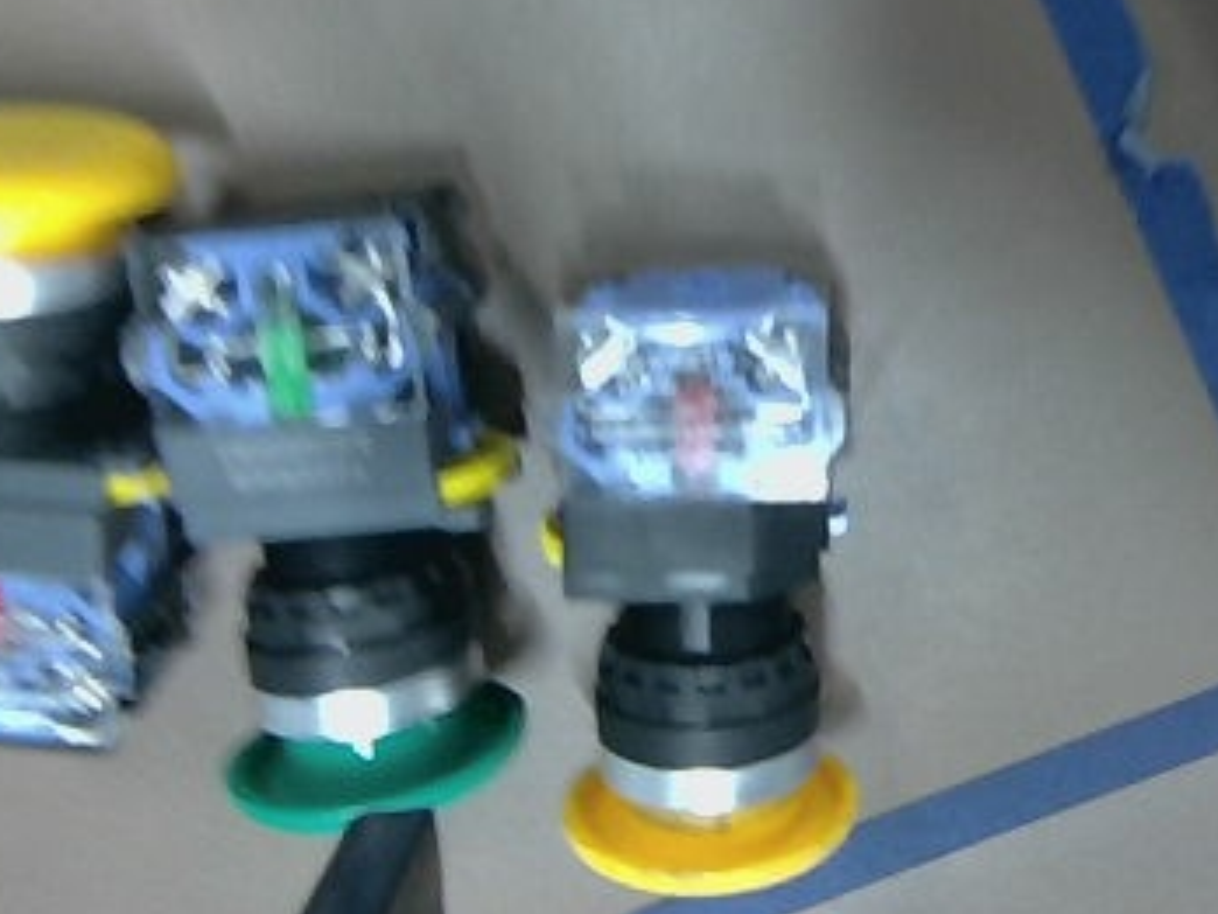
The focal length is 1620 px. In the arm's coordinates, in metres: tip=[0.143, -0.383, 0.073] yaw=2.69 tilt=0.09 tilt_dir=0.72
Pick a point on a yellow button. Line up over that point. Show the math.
Yellow button: at (5, 180)
Going straight down, the gripper lands at: (905, 566)
Error right in the image ≈ -0.106 m
Error up in the image ≈ 0.062 m
Image right, in the arm's axes = (cos(yaw), sin(yaw)) = (cos(2.69), sin(2.69)) = (-0.900, 0.436)
Image up, in the arm's axes = (-sin(yaw), cos(yaw)) = (-0.436, -0.900)
Move = error right × image right + error up × image up = -0.106 × (-0.900, 0.436) + 0.062 × (-0.436, -0.900) = (0.068, -0.102) m
Target = tip + move = (0.143, -0.383) + (0.068, -0.102) = (0.211, -0.485) m
Distance to move = √(0.068² + (-0.102)²) = 0.123 m
Already lined up (within 0.02 m)? 0.123 ≥ 0.02, so no
